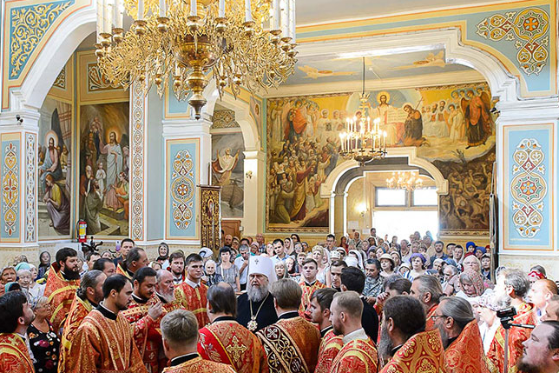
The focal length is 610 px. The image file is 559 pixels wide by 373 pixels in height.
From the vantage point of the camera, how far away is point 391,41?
455 inches

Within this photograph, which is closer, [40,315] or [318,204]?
[40,315]

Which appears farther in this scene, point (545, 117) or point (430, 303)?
point (545, 117)

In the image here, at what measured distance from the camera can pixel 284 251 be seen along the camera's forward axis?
1093cm

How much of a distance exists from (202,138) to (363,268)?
173 inches

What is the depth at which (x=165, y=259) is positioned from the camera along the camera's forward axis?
10.1 m

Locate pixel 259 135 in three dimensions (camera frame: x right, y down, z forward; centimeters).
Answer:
(-61, -151, 1823)

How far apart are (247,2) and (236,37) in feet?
2.92

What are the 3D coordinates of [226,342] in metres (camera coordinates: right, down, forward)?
(-0.33, 0.96, 3.72)

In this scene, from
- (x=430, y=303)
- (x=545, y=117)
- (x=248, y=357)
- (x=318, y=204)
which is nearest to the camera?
(x=248, y=357)

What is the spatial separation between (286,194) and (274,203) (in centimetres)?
43

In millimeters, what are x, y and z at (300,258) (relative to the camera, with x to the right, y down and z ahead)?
(345, 1178, 9994)

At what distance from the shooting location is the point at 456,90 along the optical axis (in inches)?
687

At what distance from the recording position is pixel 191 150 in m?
12.5

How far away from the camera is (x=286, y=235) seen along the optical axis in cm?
1836

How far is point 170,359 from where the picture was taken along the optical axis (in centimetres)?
287

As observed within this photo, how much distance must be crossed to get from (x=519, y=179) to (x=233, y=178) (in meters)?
10.3

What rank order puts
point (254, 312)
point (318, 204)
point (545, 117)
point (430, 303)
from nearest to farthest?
point (430, 303) < point (254, 312) < point (545, 117) < point (318, 204)

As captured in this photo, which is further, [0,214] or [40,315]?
[0,214]

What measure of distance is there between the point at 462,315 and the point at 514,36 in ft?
27.2

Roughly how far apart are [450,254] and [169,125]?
20.4ft

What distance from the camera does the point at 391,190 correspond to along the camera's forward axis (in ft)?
89.2

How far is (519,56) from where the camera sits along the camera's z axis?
416 inches
